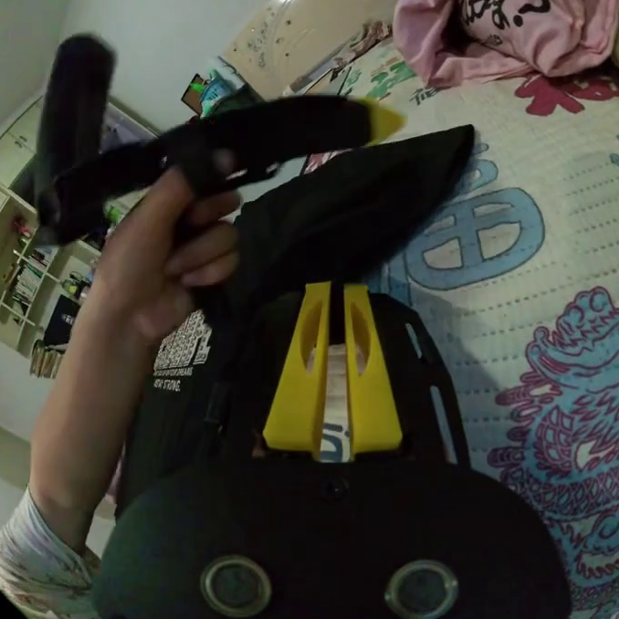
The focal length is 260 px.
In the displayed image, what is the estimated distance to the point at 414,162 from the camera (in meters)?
0.237

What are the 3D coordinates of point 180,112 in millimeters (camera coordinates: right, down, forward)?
(-1830, -2588, 2639)

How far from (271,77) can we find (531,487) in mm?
3235

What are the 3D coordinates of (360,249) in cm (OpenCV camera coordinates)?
(4.9, -5.8, 24.2)

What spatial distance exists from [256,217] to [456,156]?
0.356 meters

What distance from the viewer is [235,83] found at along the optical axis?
84.23 inches

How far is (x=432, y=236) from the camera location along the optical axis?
21.0 cm

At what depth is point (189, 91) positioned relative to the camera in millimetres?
2262

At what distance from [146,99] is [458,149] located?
14.014 ft

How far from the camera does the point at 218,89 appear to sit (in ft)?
6.677

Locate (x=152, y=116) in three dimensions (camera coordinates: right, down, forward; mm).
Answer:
(-2347, -2687, 2699)

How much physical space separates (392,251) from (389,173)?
0.320ft

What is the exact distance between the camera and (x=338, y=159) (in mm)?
351

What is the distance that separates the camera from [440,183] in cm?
21.0

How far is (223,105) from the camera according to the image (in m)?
2.044

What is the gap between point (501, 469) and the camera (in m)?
0.107
